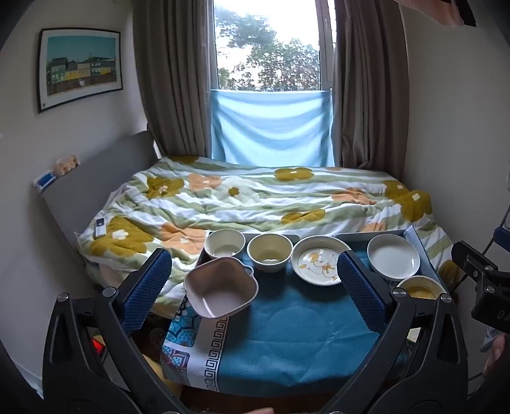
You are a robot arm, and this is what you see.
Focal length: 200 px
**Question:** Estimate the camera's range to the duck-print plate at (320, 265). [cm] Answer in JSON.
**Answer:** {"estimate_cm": 47.8}

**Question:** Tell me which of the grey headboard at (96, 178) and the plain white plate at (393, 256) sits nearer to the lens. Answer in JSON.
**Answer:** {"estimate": "plain white plate"}

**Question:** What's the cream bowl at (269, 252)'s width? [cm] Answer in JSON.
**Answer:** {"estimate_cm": 11.3}

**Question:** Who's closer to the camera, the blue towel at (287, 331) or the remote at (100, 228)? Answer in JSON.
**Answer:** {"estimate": "blue towel"}

